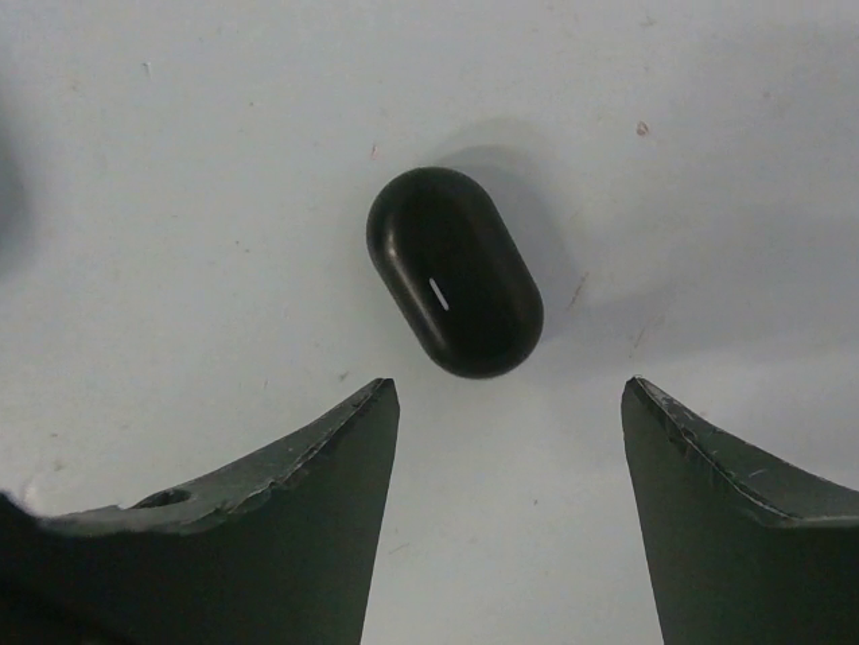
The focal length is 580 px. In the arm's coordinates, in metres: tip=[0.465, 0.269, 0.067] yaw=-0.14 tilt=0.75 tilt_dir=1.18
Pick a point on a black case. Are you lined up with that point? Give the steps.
Black case: pixel (454, 272)
Spot straight below the gripper: (489, 366)
Error right in the image ~ -0.010 m
Error up in the image ~ 0.029 m
Image right, in the arm's axes = (cos(yaw), sin(yaw)) = (cos(-0.14), sin(-0.14)) = (0.990, -0.140)
Image up, in the arm's axes = (-sin(yaw), cos(yaw)) = (0.140, 0.990)
Move = error right * image right + error up * image up = -0.010 * (0.990, -0.140) + 0.029 * (0.140, 0.990) = (-0.006, 0.030) m
New position = tip + move = (0.465, 0.269) + (-0.006, 0.030) = (0.459, 0.299) m
Length of the move = sqrt((-0.006)**2 + 0.030**2) = 0.031 m
Lined up (within 0.02 m)? 0.031 >= 0.02, so no
